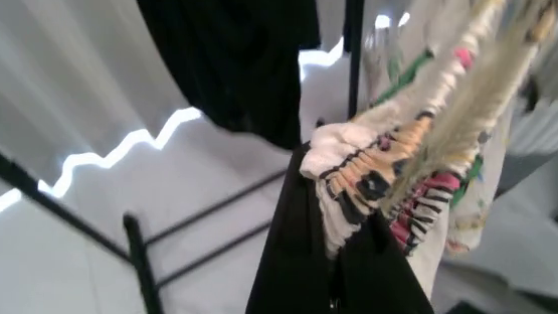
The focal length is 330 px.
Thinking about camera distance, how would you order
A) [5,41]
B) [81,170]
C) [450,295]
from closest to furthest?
[450,295], [5,41], [81,170]

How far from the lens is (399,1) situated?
1479mm

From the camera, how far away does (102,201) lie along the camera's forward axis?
112.3cm

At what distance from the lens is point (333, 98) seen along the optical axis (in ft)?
4.257

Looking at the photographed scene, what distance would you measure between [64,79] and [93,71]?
0.083 meters

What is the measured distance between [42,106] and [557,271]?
157.6cm

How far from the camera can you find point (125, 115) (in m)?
1.222

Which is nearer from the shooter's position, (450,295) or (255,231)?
(450,295)

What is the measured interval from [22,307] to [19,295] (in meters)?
0.042

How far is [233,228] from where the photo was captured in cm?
101.0

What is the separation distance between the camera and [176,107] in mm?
1302

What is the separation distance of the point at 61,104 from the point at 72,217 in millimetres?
561

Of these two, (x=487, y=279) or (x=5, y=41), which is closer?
(x=487, y=279)

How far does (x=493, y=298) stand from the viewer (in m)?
0.577

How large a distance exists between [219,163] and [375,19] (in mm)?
975

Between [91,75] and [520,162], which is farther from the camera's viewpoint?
[91,75]

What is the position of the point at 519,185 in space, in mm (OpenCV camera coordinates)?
(744, 89, 977)

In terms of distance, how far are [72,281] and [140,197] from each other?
0.303m

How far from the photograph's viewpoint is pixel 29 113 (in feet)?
3.476

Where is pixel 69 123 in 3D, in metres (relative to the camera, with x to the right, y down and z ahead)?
(-0.714, -0.115, 1.136)

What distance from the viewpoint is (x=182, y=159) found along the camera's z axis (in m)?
1.191

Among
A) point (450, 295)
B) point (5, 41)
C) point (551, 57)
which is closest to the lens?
point (450, 295)

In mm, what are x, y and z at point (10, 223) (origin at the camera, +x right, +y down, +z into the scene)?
(-885, 221, 1098)
